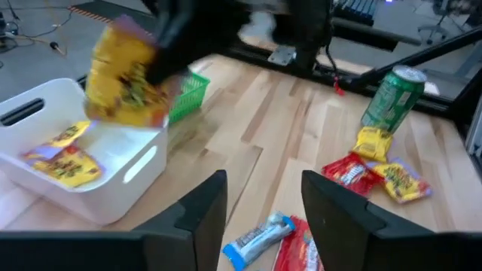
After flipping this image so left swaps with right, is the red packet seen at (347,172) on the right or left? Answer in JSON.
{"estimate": "left"}
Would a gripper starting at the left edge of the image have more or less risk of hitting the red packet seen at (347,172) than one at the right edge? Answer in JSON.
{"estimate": "less"}
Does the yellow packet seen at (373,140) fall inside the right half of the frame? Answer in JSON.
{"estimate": "yes"}
